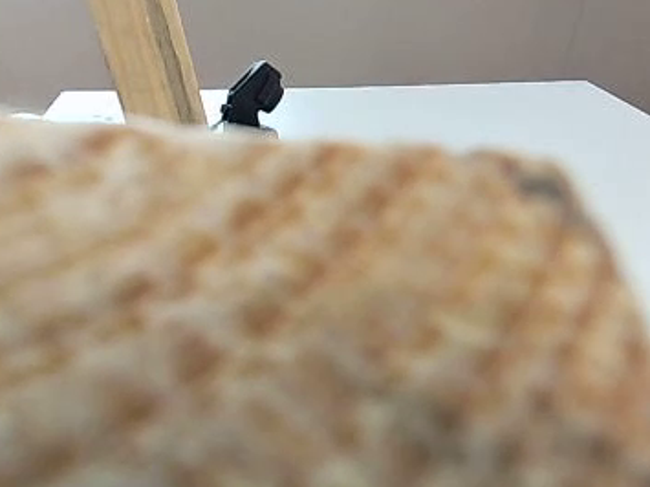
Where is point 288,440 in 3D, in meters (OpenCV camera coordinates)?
(-0.003, 0.018, 0.050)

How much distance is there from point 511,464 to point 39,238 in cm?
5.0

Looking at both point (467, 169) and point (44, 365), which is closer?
point (44, 365)

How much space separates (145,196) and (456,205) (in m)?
0.036

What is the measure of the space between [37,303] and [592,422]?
0.180 feet

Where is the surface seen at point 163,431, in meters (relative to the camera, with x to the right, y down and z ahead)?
(-0.014, 0.017, 0.048)

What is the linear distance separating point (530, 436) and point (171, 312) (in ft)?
0.121

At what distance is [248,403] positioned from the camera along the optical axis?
51mm

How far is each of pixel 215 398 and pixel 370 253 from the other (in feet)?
0.077

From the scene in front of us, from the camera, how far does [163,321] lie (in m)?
0.051

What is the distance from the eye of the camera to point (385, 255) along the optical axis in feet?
0.205

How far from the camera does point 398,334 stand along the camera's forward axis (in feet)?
0.187

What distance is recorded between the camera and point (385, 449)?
0.051m

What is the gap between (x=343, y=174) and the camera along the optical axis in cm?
6.8

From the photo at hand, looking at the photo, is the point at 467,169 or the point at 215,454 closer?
the point at 215,454

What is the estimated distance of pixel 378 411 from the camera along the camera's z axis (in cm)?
5.3

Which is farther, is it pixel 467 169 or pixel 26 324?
pixel 467 169

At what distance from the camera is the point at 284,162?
0.067 m

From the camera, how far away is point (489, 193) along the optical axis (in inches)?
2.76

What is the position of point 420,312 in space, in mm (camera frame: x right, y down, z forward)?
(10, 7, 59)
